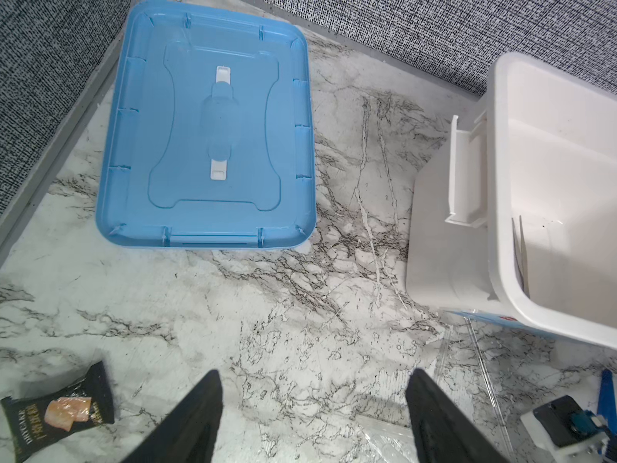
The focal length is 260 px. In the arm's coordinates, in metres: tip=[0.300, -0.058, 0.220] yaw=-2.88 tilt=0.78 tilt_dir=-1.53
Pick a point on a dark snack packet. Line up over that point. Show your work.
Dark snack packet: at (44, 418)
Spot straight below the gripper: (270, 341)
Gap right in the picture: about -0.193 m
Gap up in the picture: about -0.052 m
Picture right, in the arm's axes = (cos(yaw), sin(yaw)) = (cos(-2.88), sin(-2.88)) = (-0.966, -0.259)
Picture up, in the arm's axes = (-sin(yaw), cos(yaw)) = (0.259, -0.966)
Move = gap right * picture right + gap up * picture up = -0.193 * (-0.966, -0.259) + (-0.052) * (0.259, -0.966) = (0.173, 0.100) m
Target = tip + move = (0.300, -0.058) + (0.173, 0.100) = (0.473, 0.042) m
Distance to move = sqrt(0.173^2 + 0.100^2) = 0.200 m
Lined up before the move (within 0.02 m)? 0.200 >= 0.02, so no
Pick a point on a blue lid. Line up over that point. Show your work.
Blue lid: at (208, 168)
Spot straight below the gripper: (270, 341)
Gap right in the picture: about -0.086 m
Gap up in the picture: about 0.196 m
Picture right, in the arm's axes = (cos(yaw), sin(yaw)) = (cos(-2.88), sin(-2.88)) = (-0.966, -0.259)
Picture up, in the arm's axes = (-sin(yaw), cos(yaw)) = (0.259, -0.966)
Move = gap right * picture right + gap up * picture up = -0.086 * (-0.966, -0.259) + 0.196 * (0.259, -0.966) = (0.134, -0.167) m
Target = tip + move = (0.300, -0.058) + (0.134, -0.167) = (0.434, -0.225) m
Distance to move = sqrt(0.134^2 + (-0.167)^2) = 0.214 m
Lined up before the move (within 0.02 m)? 0.214 >= 0.02, so no
